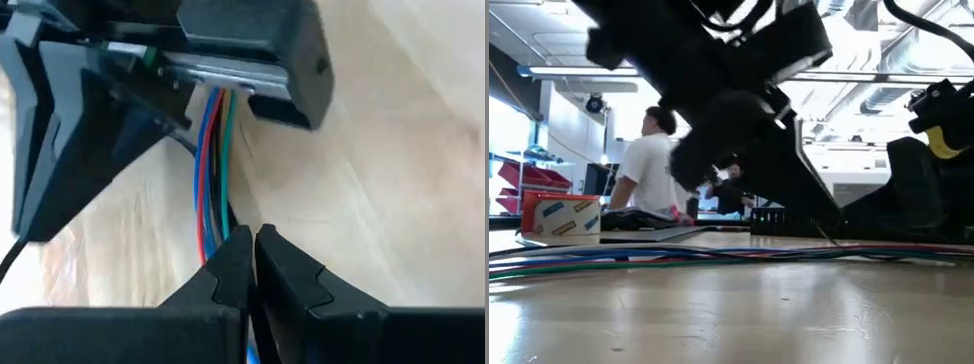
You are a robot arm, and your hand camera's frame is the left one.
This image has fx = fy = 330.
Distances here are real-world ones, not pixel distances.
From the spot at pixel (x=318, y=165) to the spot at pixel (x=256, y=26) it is 8.2 cm.
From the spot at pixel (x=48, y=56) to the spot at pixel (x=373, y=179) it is 13.2 cm.
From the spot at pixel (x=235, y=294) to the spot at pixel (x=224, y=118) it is 11.9 cm.
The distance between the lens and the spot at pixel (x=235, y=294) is 6.2 cm.
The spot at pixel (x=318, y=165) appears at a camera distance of 14.6 cm.
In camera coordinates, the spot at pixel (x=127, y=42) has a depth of 11.2 cm.
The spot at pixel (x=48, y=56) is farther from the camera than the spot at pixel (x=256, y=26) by 3.6 cm.
